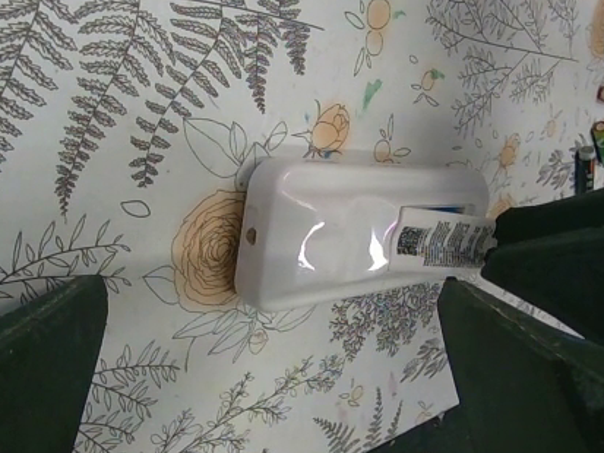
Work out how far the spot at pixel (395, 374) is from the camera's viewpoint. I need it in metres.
0.281

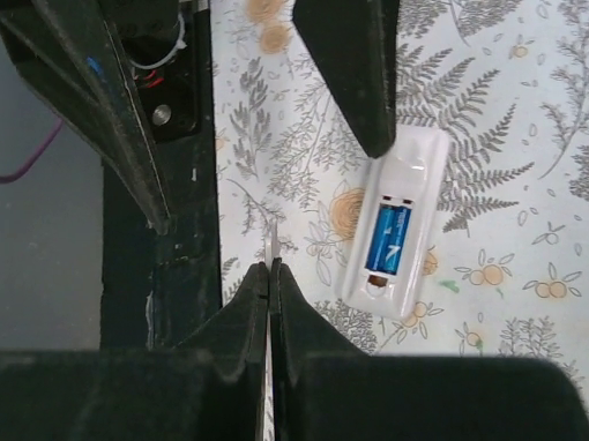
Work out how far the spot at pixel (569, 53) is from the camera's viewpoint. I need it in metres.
0.306

